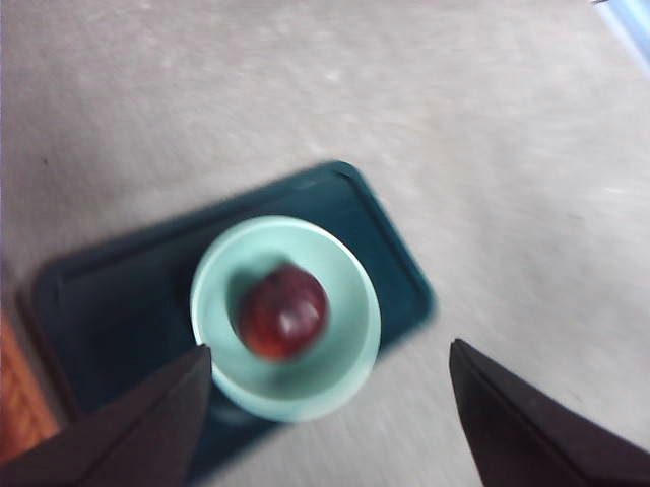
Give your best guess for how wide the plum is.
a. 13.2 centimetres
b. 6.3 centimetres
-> b.
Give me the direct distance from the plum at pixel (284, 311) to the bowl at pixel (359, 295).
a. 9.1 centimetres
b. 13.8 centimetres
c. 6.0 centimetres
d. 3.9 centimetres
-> c.
